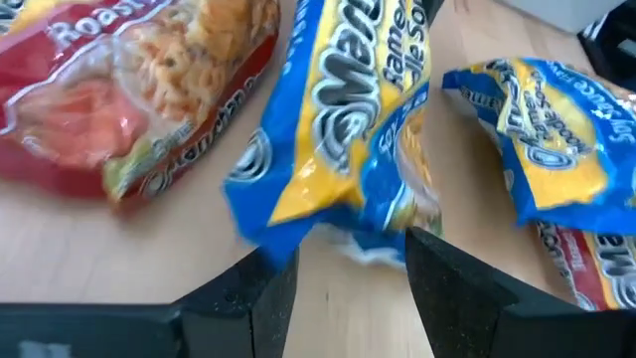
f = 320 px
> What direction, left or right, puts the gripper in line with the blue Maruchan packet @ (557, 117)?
Right, as far as I can tell.
